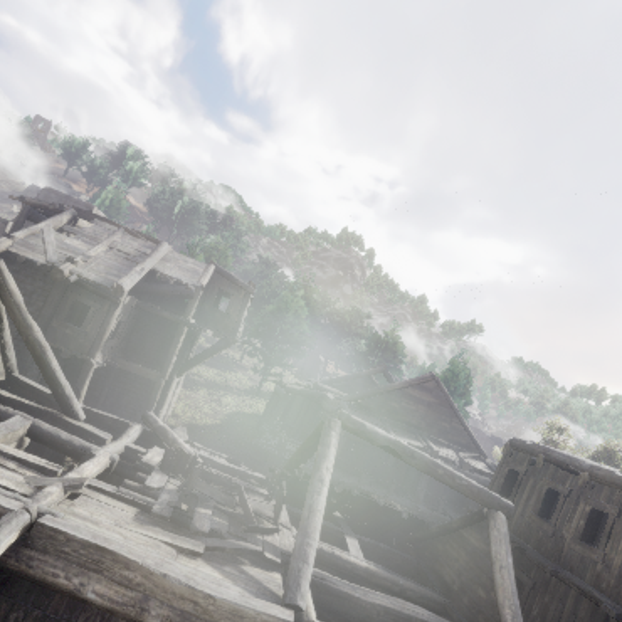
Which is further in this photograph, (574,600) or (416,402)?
(416,402)

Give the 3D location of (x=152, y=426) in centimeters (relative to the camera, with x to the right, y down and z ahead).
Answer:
(-504, 373, 1730)

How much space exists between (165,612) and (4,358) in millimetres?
10936

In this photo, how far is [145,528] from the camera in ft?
32.3

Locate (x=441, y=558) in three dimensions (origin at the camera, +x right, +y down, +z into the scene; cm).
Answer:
(364, 693, 1465)

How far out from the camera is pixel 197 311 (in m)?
26.9

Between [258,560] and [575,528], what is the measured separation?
8817 mm

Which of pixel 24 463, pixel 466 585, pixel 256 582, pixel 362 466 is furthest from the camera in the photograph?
pixel 362 466

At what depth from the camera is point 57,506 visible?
9.43 metres

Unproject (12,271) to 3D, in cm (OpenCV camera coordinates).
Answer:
(-1159, -147, 2150)

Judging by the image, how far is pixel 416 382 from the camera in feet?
91.9

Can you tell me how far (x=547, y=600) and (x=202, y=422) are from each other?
23.3 m

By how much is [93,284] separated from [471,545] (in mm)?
16826

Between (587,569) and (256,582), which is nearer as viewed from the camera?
(256,582)

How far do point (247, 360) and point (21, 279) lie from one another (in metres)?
42.6

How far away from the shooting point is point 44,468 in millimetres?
10718

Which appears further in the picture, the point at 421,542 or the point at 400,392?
the point at 400,392

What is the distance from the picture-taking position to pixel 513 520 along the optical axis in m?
16.7

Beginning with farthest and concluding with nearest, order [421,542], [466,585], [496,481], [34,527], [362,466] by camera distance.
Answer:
1. [362,466]
2. [496,481]
3. [421,542]
4. [466,585]
5. [34,527]

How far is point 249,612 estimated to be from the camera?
27.9 feet

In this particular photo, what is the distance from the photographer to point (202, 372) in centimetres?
4423

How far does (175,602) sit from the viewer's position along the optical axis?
8.42 metres

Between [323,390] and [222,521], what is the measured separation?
821 inches
